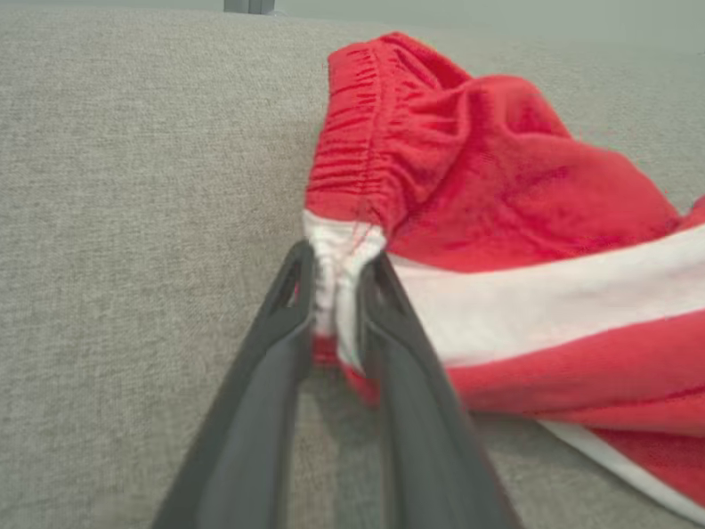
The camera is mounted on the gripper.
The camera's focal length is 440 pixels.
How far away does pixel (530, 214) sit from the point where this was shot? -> around 137 mm
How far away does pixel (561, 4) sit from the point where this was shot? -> around 705 mm
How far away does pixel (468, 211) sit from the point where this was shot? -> around 130 mm
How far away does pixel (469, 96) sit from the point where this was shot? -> around 130 mm
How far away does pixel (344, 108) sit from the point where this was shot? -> around 128 mm
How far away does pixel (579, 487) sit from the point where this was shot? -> around 114 mm
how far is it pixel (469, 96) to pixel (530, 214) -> around 41 mm
